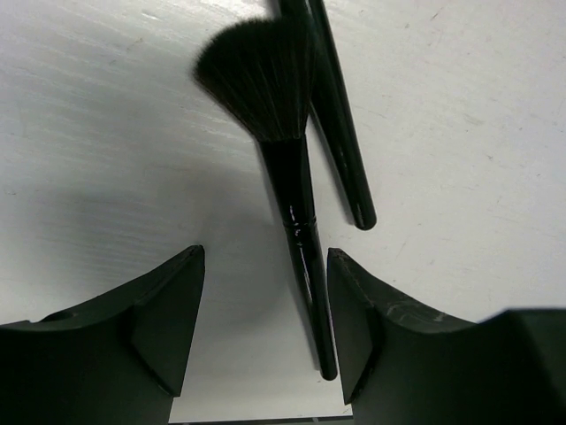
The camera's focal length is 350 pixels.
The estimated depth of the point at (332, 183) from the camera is fifteen centimetres.
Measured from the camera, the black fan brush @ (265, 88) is eleven centimetres away.
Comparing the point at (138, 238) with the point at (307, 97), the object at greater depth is the point at (138, 238).
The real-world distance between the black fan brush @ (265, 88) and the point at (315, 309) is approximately eleven centimetres.
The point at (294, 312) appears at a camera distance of eighteen centimetres.
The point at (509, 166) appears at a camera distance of seventeen centimetres.
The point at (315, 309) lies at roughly seventeen centimetres from the camera.
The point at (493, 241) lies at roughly twenty centimetres from the camera.
